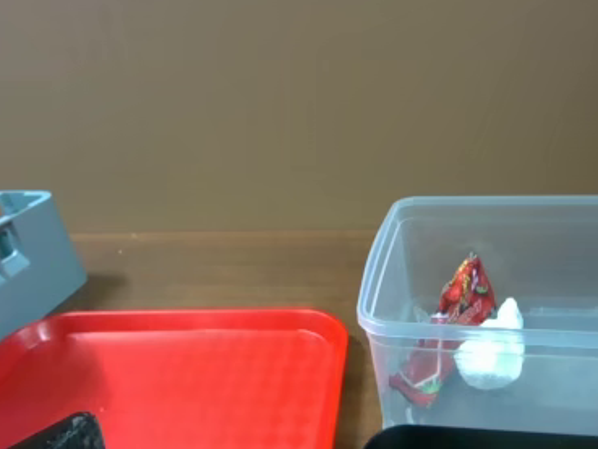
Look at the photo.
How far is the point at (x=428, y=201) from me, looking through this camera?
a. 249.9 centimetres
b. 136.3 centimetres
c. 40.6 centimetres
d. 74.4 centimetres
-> c
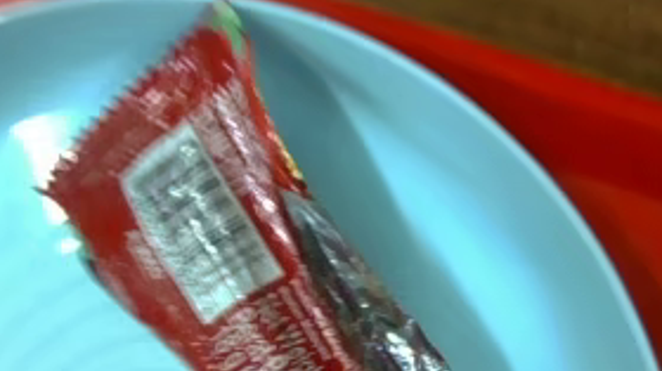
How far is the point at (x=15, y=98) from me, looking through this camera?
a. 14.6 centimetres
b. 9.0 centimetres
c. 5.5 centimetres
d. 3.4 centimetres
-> a
